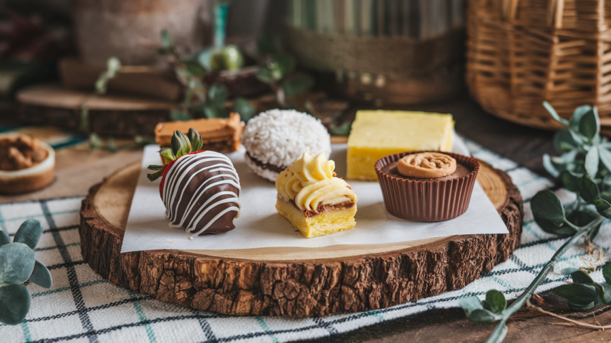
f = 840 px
Looking at the picture, what's the actual width of the chocolate peanut butter cup near (x=427, y=189) in cm? Round it.
Answer:
6
How long is the yellow layered cake slice near (x=394, y=137) in cm? Round it.
Answer:
8
Sanity check: how long is the dessert platter near (x=305, y=214) really in cm? Round it.
Answer:
26
How wide is the chocolate covered strawberry near (x=197, y=186) where the fingers would close on it in cm? Round it.
Answer:
5
How long is it, the coconut covered snowball dessert near (x=282, y=140) in cm? Round it.
Answer:
6
Okay, and how long is the white parchment paper near (x=280, y=230) in cm? Round it.
Answer:
23
Along the viewing direction, how far away is the chocolate peanut butter cup near (x=427, y=189) in cm? Round it.
Answer:
51
Tell me the distance from the viewpoint to the coconut covered snowball dessert near (x=282, y=140). Measure in cm. Round it.
Answer:
56
